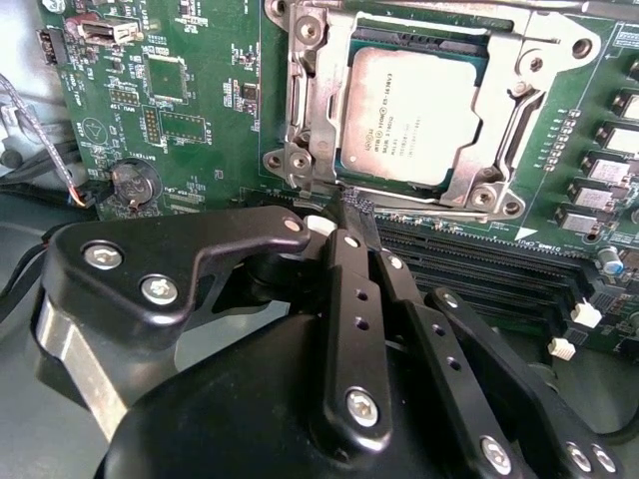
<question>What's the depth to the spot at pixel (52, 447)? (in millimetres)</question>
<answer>127 mm.</answer>
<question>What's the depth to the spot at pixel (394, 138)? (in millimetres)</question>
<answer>137 mm.</answer>
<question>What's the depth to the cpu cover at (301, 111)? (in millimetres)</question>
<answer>141 mm.</answer>
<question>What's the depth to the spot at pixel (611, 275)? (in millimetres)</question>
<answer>146 mm.</answer>
